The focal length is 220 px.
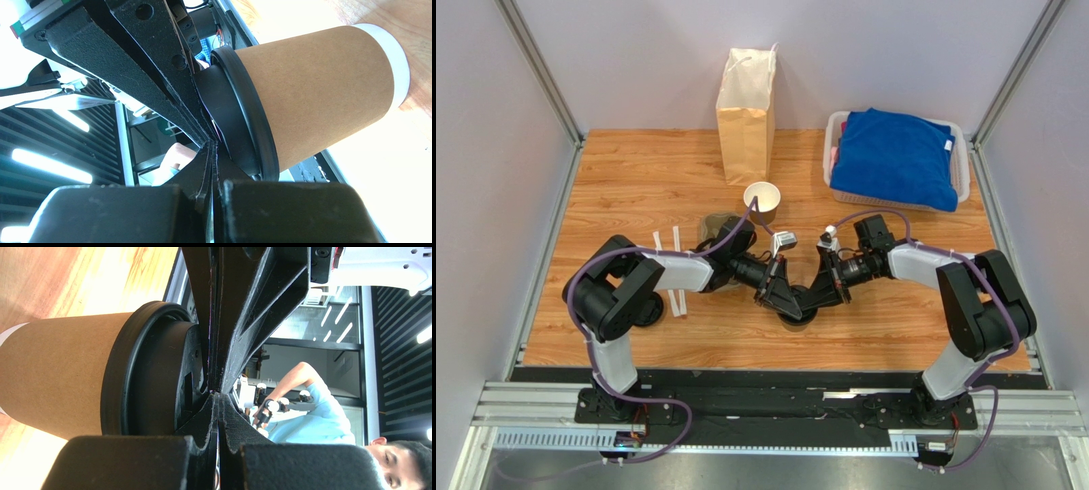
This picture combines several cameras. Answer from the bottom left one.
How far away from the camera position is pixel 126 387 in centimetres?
7.7

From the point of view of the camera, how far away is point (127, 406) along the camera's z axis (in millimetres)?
79

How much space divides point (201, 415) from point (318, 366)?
4.575 m

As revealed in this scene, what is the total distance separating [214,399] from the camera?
12.6 centimetres

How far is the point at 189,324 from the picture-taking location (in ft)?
0.325

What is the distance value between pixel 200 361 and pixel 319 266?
0.262 feet

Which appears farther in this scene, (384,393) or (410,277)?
(384,393)

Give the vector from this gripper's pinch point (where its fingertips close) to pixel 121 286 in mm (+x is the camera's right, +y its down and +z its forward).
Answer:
(-89, -97, 53)

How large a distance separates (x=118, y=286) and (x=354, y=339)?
4.693 metres

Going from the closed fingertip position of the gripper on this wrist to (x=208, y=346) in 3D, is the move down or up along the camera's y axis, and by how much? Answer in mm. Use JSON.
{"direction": "up", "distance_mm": 31}

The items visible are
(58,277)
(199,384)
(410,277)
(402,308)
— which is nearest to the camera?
(199,384)

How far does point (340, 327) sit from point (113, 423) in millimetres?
4790

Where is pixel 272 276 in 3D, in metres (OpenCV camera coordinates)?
(0.027, -0.048, 0.110)

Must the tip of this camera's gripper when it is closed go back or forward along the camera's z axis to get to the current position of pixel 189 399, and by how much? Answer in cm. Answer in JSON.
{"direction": "back", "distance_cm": 4.8}

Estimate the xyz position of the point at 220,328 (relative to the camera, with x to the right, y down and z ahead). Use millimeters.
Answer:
(1, -20, 104)

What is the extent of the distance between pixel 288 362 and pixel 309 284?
4409 mm

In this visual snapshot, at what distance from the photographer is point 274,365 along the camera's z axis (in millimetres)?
4376

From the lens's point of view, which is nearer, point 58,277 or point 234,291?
point 234,291

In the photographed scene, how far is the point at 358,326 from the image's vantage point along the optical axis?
4058 mm

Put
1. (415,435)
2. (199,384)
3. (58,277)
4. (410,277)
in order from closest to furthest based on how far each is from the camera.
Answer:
1. (199,384)
2. (58,277)
3. (410,277)
4. (415,435)

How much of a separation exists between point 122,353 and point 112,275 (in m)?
0.145

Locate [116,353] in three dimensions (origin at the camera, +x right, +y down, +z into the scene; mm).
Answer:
(-37, -6, 79)

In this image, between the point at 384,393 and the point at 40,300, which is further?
the point at 384,393

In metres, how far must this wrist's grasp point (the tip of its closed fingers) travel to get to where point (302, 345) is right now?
4.471

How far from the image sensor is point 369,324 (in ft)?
12.181

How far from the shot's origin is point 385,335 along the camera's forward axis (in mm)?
3444

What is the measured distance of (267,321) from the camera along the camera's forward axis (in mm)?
133
